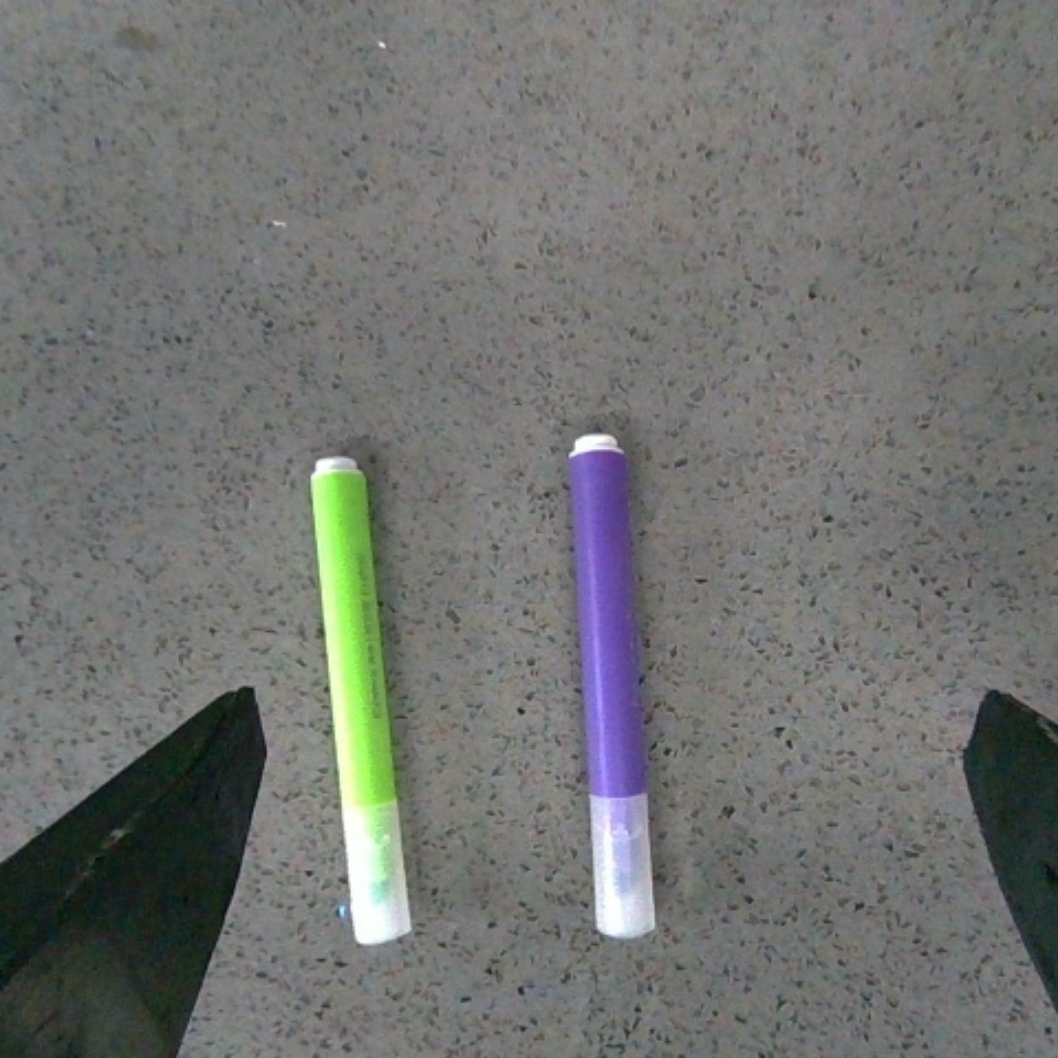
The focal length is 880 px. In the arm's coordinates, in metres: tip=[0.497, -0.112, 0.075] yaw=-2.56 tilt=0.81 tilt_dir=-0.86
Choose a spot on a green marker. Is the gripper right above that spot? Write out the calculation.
Green marker: at (380, 909)
Where the gripper would land: (618, 766)
Offset right in the image ≈ -0.063 m
Offset up in the image ≈ -0.038 m
Image right, in the arm's axes = (cos(yaw), sin(yaw)) = (cos(-2.56), sin(-2.56)) = (-0.836, -0.549)
Image up, in the arm's axes = (-sin(yaw), cos(yaw)) = (0.549, -0.836)
Move = offset right × image right + offset up × image up = -0.063 × (-0.836, -0.549) + (-0.038) × (0.549, -0.836) = (0.032, 0.066) m
Goal = tip + move = (0.497, -0.112) + (0.032, 0.066) = (0.529, -0.046) m
Distance to move = √(0.032² + 0.066²) = 0.073 m
Lined up (within 0.02 m)? 0.073 ≥ 0.02, so no
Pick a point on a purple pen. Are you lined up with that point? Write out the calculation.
Purple pen: at (624, 913)
Where the gripper would land: (618, 766)
Offset right in the image ≈ 0.002 m
Offset up in the image ≈ -0.037 m
Image right, in the arm's axes = (cos(yaw), sin(yaw)) = (cos(-2.56), sin(-2.56)) = (-0.836, -0.549)
Image up, in the arm's axes = (-sin(yaw), cos(yaw)) = (0.549, -0.836)
Move = offset right × image right + offset up × image up = 0.002 × (-0.836, -0.549) + (-0.037) × (0.549, -0.836) = (-0.022, 0.030) m
Goal = tip + move = (0.497, -0.112) + (-0.022, 0.030) = (0.475, -0.082) m
Distance to move = √((-0.022)² + 0.030²) = 0.037 m
Lined up (within 0.02 m)? 0.037 ≥ 0.02, so no
